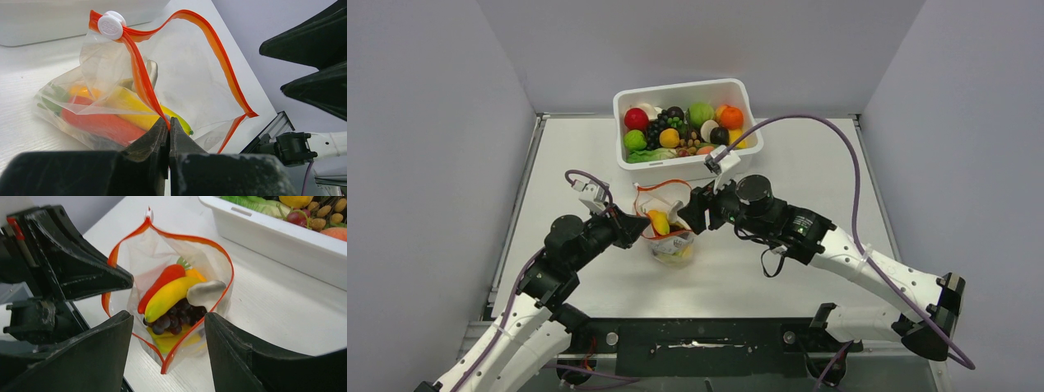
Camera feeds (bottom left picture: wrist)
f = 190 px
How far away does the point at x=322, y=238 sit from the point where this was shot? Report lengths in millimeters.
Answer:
281mm
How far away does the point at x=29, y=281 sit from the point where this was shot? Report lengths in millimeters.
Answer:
198mm
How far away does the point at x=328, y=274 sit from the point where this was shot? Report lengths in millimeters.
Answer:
359mm
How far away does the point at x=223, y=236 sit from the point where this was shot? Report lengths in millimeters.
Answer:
479mm
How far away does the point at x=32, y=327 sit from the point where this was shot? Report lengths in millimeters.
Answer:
365mm
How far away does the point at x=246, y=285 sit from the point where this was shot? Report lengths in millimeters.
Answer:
433mm
